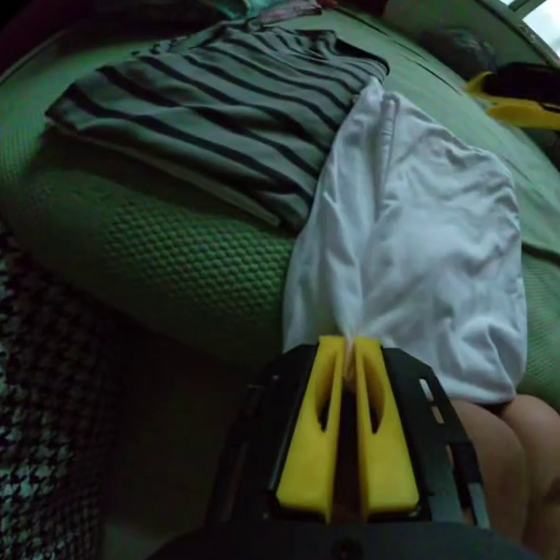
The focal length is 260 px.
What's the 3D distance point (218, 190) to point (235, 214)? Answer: 1.1 inches
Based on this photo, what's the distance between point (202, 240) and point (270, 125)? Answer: 5.3 inches
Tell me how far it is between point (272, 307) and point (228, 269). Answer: 1.9 inches
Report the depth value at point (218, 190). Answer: 9.2 inches
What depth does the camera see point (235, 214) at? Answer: 9.4 inches
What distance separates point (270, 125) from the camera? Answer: 10.1 inches
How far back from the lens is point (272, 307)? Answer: 9.0 inches
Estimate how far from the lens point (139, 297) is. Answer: 9.1 inches
